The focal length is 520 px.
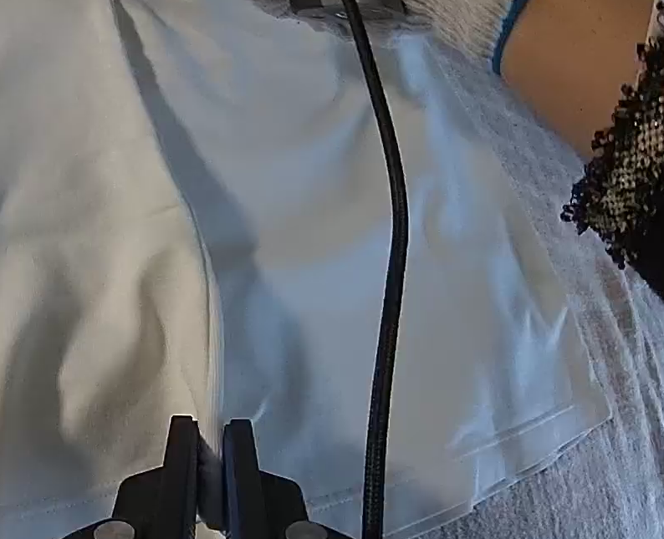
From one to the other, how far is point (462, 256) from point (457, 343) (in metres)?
0.046

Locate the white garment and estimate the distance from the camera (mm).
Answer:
[73,211], 136 mm

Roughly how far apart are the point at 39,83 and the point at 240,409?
0.137 m

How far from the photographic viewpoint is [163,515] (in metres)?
0.077

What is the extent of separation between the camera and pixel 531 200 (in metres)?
0.307

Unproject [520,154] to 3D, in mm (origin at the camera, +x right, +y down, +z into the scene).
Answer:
(138, -81, 338)

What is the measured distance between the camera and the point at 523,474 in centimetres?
18.6

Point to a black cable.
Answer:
(397, 245)

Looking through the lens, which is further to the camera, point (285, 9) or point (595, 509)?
point (595, 509)

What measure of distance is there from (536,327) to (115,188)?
19.5 cm

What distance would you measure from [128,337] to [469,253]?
0.157m

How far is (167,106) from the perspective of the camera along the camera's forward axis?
0.591 feet

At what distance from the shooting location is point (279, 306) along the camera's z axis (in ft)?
0.524

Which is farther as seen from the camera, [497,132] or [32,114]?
[497,132]

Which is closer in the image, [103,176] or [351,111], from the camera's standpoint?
[103,176]

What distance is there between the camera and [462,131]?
0.987 feet

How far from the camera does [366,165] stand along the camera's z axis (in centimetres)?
22.2

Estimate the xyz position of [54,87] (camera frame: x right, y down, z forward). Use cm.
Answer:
(-9.8, -7.0, 15.7)

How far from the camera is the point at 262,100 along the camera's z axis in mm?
211
